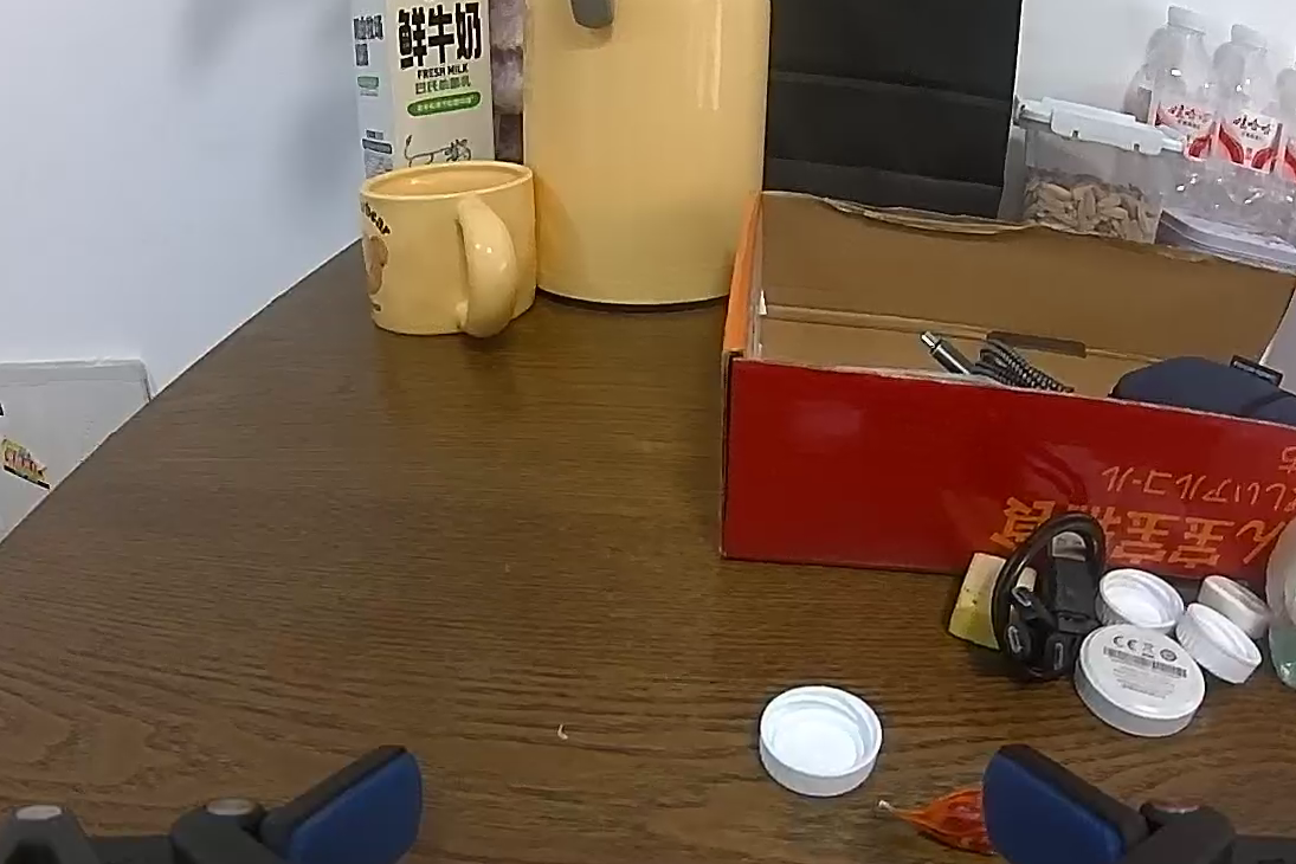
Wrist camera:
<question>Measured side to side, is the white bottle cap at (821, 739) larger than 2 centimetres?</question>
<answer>Yes</answer>
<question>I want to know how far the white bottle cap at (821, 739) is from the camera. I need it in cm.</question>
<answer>Around 21.5 centimetres.</answer>
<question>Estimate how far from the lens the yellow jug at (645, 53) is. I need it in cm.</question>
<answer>About 40.4 centimetres.</answer>
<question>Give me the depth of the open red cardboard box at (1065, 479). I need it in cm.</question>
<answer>25.6 centimetres from the camera.</answer>
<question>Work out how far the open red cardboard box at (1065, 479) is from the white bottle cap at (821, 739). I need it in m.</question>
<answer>approx 0.114 metres</answer>
